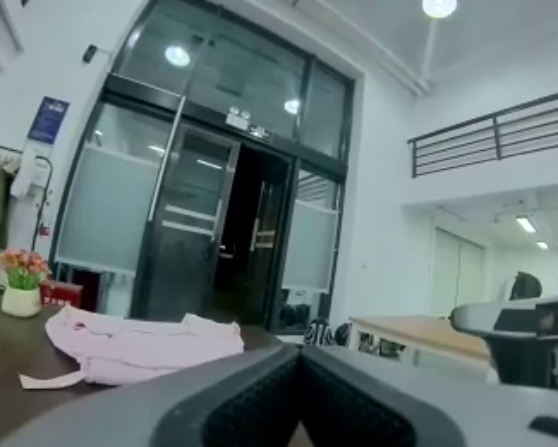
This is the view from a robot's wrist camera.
Which is closer to where the photo was taken from, the point at 455,269 or the point at 275,143? -> the point at 275,143
Does the point at 138,138 appear closer to the camera than the point at 402,222 in this picture? Return a boolean. -> true
Answer this for the image: the point at 402,30 closer to the camera than the point at 72,274? Return a boolean. -> false
The point at 443,222 — depth, in centimeters? Roughly is fine. Spell it out. -> four hundred eighty-eight centimetres
dist the point at 72,274 to the point at 138,138, in centimeters? Roughly is fine. Spell it out. -> one hundred sixty-four centimetres
